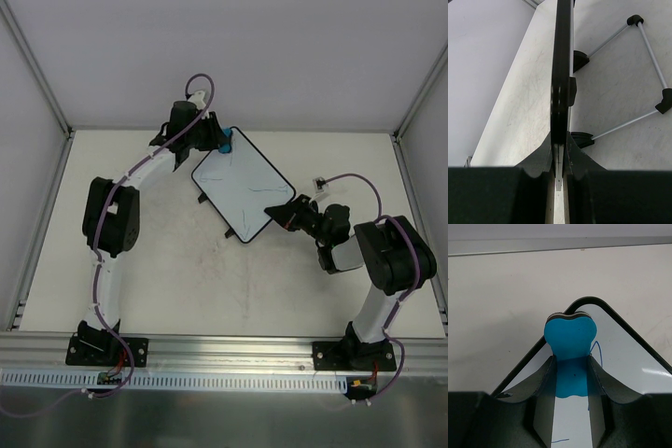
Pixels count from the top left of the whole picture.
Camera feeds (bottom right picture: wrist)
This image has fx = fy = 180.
Seen from the camera, of the spot at pixel <514, 242> and the blue eraser at <570, 340> the further one is the spot at pixel <514, 242>.
Seen from the camera, of the spot at pixel <494, 346> and the whiteboard at <633, 359> the further one is the spot at pixel <494, 346>.
Seen from the camera, of the spot at pixel <631, 233> and the spot at pixel <493, 402> the further one is the spot at pixel <631, 233>.
Seen from the camera, of the spot at pixel <585, 413> and the spot at pixel <564, 387> the further one is the spot at pixel <585, 413>.
